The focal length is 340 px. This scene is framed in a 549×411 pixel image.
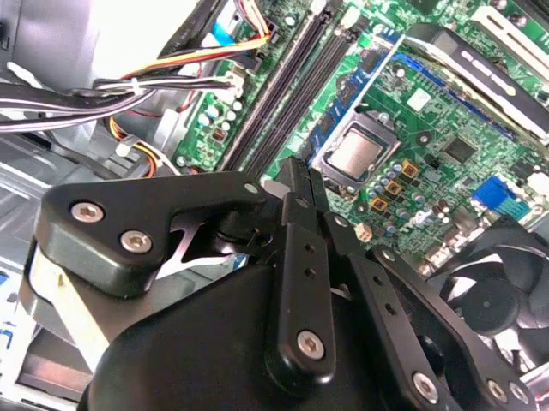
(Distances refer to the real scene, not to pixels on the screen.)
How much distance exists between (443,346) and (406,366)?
35mm

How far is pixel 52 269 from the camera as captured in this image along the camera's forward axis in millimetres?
73

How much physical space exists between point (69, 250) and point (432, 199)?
277mm

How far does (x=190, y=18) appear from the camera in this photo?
168mm

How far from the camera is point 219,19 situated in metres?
0.233

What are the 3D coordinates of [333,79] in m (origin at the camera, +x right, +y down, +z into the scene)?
(0.042, -0.087, 0.237)

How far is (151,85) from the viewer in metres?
0.193

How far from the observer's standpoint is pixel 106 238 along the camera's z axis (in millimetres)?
71

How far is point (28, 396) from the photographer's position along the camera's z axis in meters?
0.192

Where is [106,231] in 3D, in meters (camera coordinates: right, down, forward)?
(-0.036, 0.006, 0.073)

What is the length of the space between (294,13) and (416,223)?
0.196 meters

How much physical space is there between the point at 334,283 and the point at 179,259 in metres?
0.048

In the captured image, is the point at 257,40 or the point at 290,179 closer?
the point at 290,179

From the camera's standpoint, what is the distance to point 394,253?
0.126m

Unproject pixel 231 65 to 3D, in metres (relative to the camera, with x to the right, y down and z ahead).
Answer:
(-0.028, -0.092, 0.226)

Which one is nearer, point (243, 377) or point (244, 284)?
point (243, 377)

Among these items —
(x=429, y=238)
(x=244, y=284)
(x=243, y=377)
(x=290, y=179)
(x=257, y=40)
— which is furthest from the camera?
(x=429, y=238)

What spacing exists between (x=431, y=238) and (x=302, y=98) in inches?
6.85

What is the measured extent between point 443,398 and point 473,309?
7.08 inches

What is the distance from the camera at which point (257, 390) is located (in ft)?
0.198

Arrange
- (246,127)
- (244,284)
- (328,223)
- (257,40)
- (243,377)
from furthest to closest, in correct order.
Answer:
(246,127)
(257,40)
(328,223)
(244,284)
(243,377)

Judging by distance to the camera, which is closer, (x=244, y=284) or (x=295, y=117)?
(x=244, y=284)

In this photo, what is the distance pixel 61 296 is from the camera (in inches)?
2.91
